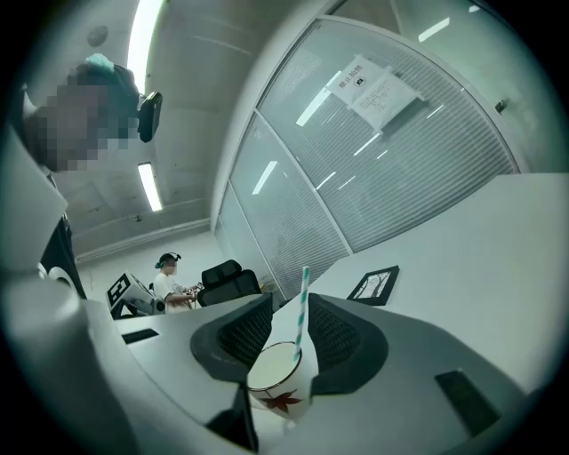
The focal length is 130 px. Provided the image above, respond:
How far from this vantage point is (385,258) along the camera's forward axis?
44.1 cm

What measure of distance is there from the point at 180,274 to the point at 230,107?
3506 mm

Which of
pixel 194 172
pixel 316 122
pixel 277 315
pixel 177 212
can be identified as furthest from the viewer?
pixel 177 212

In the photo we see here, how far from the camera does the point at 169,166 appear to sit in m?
2.10

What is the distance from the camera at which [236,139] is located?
1472mm

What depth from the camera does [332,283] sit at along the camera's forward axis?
0.53m

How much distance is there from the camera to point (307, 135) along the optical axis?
85.8 centimetres

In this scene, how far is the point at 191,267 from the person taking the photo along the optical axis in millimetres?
2816

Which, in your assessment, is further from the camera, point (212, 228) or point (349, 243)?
point (212, 228)

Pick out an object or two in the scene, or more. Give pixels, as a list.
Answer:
- cup (283, 378)
- straw (303, 307)

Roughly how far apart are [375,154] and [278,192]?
0.83 m

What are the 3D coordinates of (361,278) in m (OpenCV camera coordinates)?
(0.262, 0.180, 0.417)

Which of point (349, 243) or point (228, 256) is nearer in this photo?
point (349, 243)

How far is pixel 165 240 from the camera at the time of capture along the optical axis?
2794 millimetres

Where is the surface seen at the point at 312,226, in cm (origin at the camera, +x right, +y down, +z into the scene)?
(20.4, -0.8, 103.1)

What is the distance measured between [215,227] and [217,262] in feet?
2.92

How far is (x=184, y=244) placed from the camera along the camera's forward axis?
2987 mm

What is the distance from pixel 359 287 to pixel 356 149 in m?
0.73
